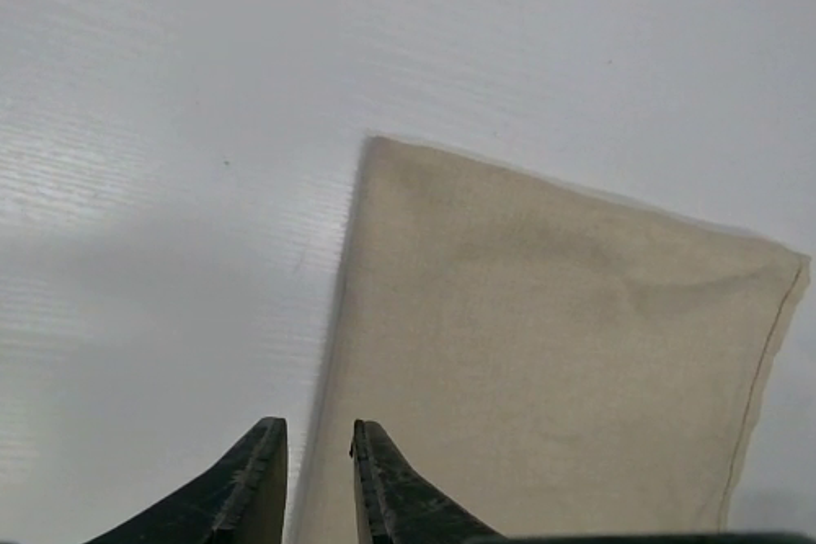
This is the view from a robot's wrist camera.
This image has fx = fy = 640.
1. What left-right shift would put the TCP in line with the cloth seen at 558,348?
Probably 111 mm right.
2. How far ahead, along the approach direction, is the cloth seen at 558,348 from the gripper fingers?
120 mm more.
